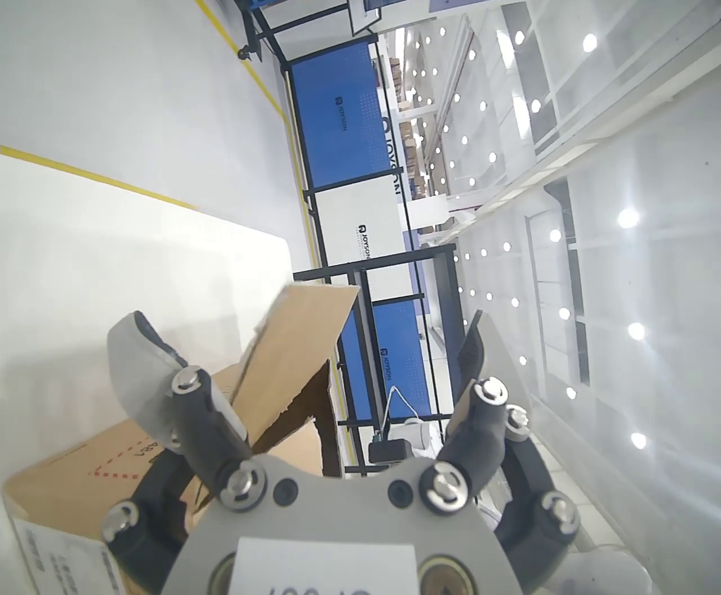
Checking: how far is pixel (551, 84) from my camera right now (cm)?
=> I'd estimate 349.4 centimeters.
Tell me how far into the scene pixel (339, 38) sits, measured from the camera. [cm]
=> The camera is 281.4 centimeters from pixel (339, 38).
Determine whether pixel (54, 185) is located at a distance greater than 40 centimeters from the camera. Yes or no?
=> No.
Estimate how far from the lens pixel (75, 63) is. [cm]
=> Depth: 82.7 centimeters.
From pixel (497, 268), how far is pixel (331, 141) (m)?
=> Roughly 4.315 meters in a straight line.
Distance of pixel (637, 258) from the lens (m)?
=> The camera is 3.286 meters from pixel (637, 258).
